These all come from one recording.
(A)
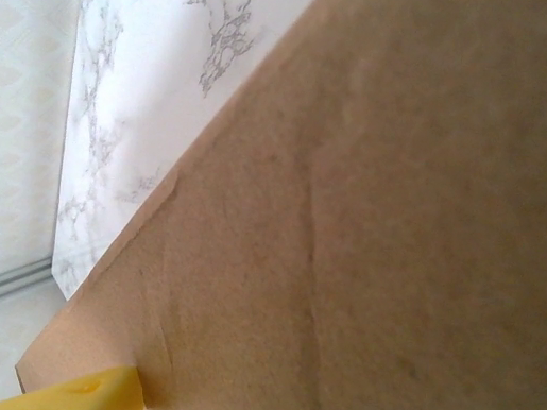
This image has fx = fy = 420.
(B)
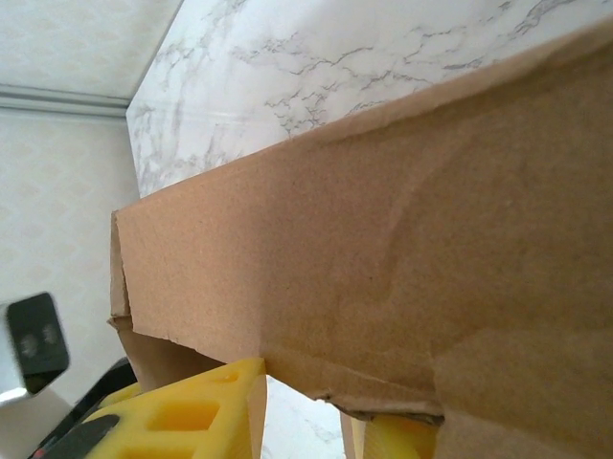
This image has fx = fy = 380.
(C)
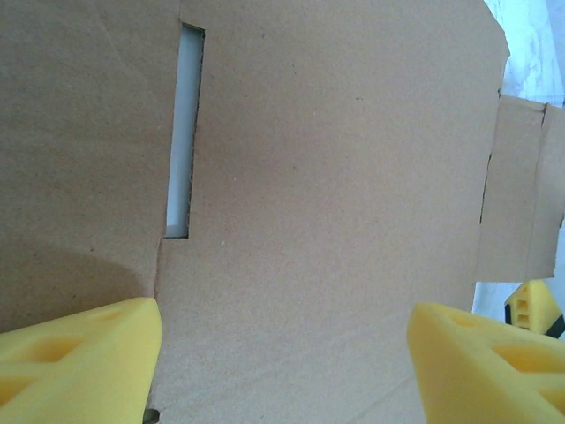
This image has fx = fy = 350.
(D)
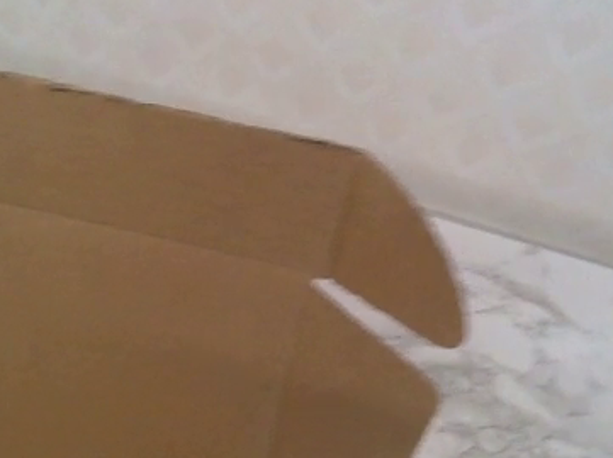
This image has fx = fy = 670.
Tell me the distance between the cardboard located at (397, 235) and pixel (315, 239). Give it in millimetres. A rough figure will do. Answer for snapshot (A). Looks like 12 millimetres.
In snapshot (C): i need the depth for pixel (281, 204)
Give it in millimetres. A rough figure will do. Pixel (281, 204) sits about 130 millimetres away.
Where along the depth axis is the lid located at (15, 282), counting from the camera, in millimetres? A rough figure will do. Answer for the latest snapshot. The lid located at (15, 282) sits about 203 millimetres away.
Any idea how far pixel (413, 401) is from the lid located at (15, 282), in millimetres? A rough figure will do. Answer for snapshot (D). Just about 129 millimetres.
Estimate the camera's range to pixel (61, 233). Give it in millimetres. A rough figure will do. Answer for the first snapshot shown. Close to 599 millimetres.
